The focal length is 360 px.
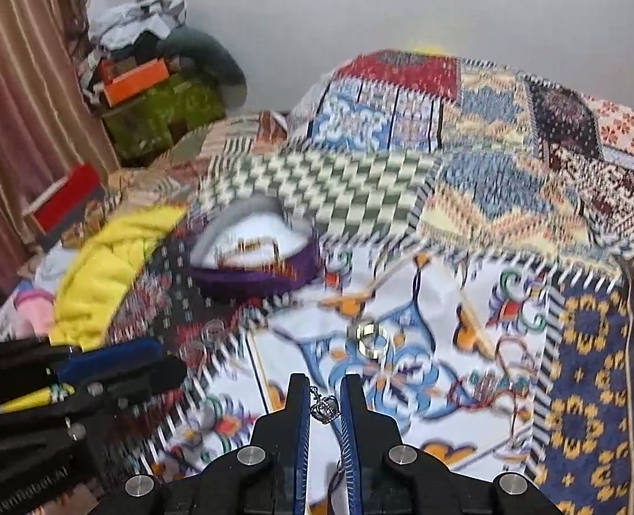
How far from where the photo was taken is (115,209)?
2.626ft

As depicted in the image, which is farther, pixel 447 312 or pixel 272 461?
pixel 447 312

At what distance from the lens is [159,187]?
833 mm

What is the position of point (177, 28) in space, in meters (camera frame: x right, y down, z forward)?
(-0.613, -1.045, 1.274)

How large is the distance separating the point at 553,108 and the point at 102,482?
76.3cm

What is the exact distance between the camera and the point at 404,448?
0.075 meters

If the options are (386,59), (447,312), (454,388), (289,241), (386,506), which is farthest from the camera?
(386,59)

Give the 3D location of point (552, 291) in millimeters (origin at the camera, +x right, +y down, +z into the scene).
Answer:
(161, 19, 207)

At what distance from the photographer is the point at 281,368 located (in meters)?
0.213

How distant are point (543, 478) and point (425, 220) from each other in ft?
0.648

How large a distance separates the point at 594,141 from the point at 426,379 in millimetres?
598

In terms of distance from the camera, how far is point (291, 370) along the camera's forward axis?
212mm

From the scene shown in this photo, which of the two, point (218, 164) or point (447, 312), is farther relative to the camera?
point (218, 164)

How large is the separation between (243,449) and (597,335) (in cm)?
22.9

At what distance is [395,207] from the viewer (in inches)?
11.00

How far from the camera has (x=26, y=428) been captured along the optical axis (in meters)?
0.082

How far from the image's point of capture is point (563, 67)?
0.984m

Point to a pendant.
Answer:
(325, 408)
